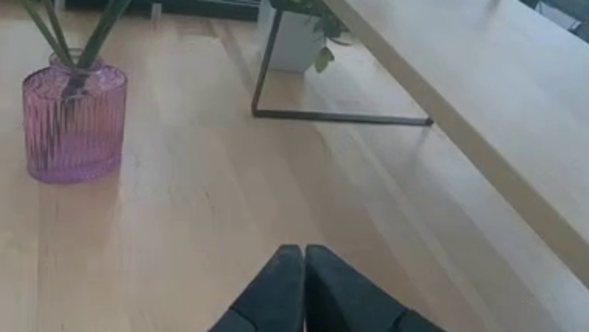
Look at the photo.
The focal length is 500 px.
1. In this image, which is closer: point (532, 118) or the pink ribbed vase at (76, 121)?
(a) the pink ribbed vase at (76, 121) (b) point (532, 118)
(b) point (532, 118)
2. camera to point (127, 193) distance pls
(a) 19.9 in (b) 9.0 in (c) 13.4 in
(c) 13.4 in
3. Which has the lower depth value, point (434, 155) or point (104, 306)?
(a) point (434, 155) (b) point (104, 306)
(b) point (104, 306)
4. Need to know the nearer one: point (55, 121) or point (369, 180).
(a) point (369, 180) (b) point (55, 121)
(b) point (55, 121)
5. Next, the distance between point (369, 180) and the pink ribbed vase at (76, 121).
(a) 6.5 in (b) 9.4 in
(b) 9.4 in
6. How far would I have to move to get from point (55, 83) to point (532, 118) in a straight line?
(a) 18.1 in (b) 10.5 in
(b) 10.5 in
